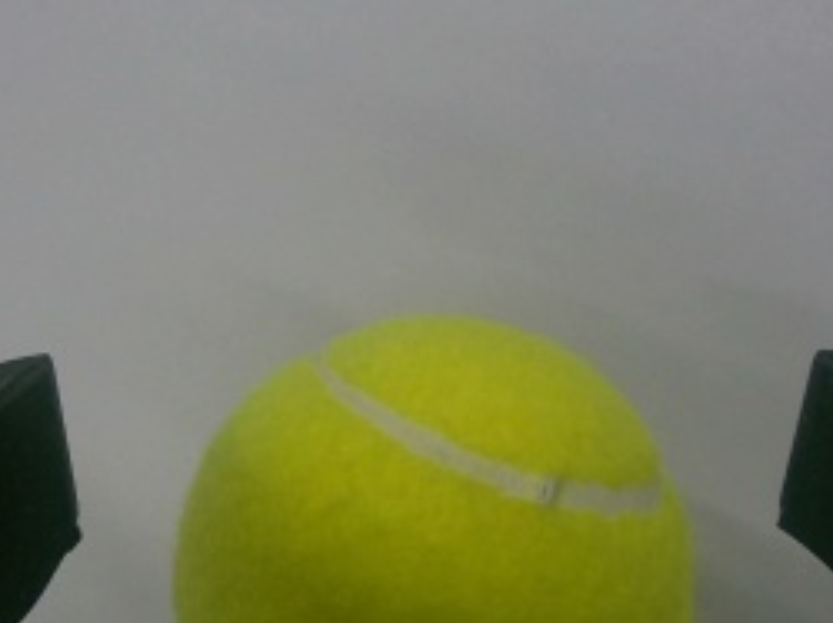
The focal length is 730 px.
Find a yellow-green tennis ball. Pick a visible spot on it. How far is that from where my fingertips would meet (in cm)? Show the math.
Where the fingertips would meet: at (432, 434), depth ≈ 11.2 cm
Yellow-green tennis ball: at (431, 554), depth ≈ 7.0 cm
Ahead = object depth − fingertip depth = 7.0 − 11.2 = -4.2 cm
Right of the fingertips ≈ -0.3 cm
Down from the fingertips ≈ 0.9 cm
Straight-line distance = √(ahead² + right² + down²) = √((-4.2)² + (-0.3)² + 0.9²) = 4.3 cm
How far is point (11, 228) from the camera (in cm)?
17.6
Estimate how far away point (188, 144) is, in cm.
17.6
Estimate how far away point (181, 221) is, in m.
0.168
